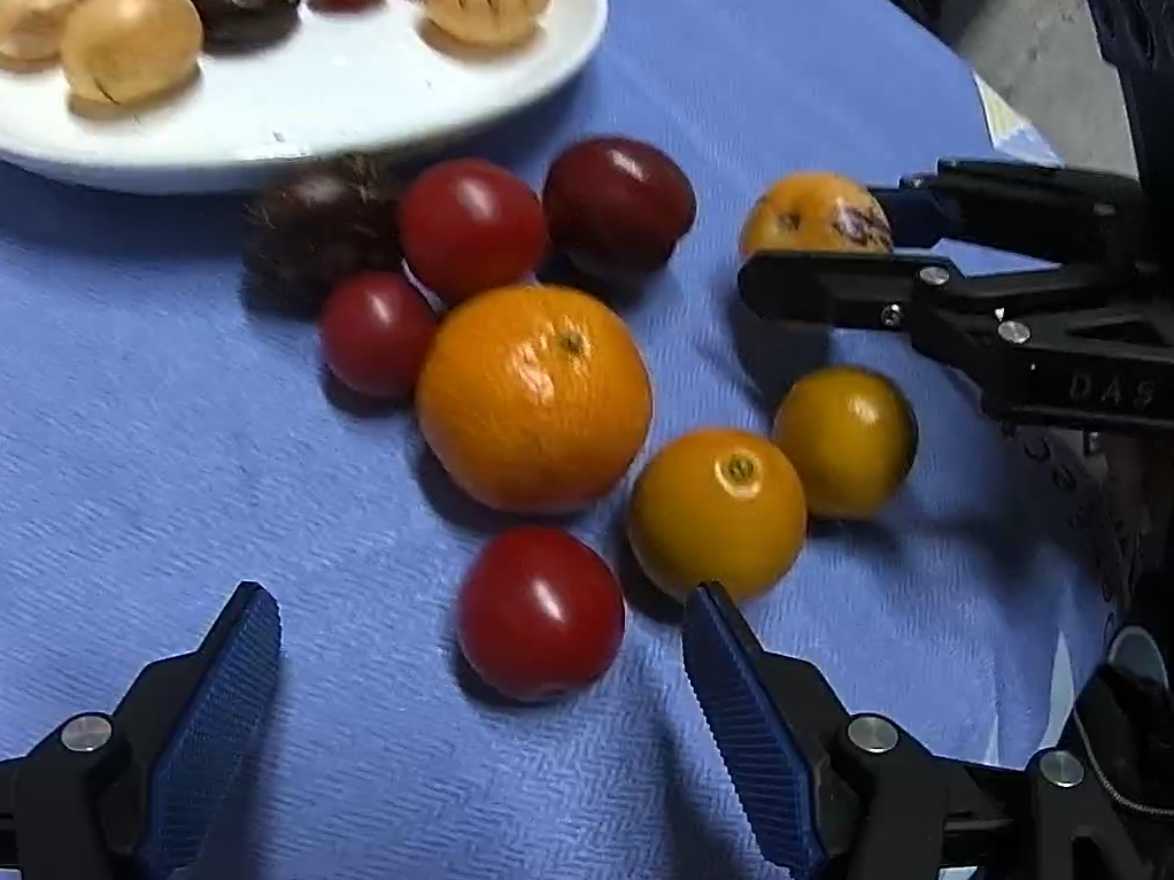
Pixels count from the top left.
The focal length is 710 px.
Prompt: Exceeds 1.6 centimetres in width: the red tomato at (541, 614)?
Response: yes

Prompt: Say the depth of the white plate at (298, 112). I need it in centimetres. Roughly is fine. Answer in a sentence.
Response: The white plate at (298, 112) has a depth from the camera of 20 centimetres.

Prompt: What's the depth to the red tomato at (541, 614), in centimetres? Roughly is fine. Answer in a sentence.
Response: The camera sees the red tomato at (541, 614) at a depth of 12 centimetres.

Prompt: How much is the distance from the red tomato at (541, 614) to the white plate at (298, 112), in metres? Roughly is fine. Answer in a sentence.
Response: From the red tomato at (541, 614) to the white plate at (298, 112) it is 0.17 metres.

